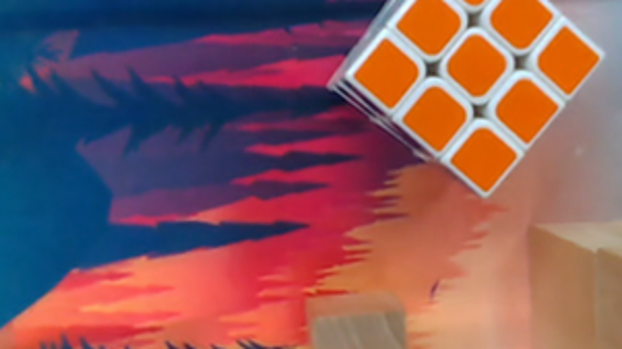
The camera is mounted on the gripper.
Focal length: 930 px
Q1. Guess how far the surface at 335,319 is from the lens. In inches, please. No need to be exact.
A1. Its depth is about 11 inches.

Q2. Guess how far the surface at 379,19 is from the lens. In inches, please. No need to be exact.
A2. Its depth is about 12 inches.

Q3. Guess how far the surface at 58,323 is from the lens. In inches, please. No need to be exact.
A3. Its depth is about 12 inches.

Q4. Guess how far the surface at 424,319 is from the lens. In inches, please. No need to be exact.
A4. Its depth is about 13 inches.

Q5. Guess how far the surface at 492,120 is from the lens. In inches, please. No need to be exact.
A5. Its depth is about 10 inches.

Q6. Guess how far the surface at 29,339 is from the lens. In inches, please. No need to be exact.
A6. Its depth is about 12 inches.

